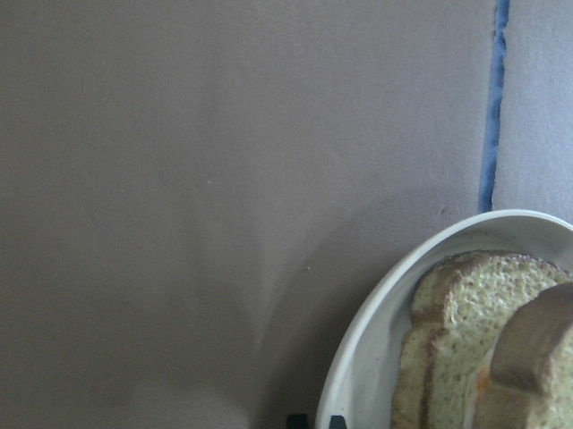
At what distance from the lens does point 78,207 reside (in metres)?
0.143

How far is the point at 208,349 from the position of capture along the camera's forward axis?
0.159 meters

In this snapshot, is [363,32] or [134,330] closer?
[134,330]

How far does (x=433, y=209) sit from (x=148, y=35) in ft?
0.483

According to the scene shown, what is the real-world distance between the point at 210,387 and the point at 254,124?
0.342 feet

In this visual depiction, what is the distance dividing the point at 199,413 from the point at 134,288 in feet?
0.176

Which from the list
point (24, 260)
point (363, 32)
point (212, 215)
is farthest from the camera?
point (363, 32)

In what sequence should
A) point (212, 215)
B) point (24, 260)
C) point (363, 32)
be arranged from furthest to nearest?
1. point (363, 32)
2. point (212, 215)
3. point (24, 260)

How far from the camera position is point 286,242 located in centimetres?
17.3

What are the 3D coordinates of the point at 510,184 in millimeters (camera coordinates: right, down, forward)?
(121, -18, 226)

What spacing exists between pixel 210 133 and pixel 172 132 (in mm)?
14

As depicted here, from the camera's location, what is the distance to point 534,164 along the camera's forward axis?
233 millimetres

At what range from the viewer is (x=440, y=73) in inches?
8.15

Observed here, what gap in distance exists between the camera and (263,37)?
17.1cm

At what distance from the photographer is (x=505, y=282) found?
0.175 metres

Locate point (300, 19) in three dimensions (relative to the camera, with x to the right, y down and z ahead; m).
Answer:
(0.006, -0.084, 0.177)

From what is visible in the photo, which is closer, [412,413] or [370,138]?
[412,413]

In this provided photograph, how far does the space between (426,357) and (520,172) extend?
0.126 m

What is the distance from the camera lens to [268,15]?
0.562 feet

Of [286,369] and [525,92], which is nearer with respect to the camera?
[286,369]

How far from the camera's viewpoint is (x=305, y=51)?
178mm

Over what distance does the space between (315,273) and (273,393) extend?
0.169 feet

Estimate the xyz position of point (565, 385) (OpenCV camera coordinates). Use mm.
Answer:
(84, 51, 124)
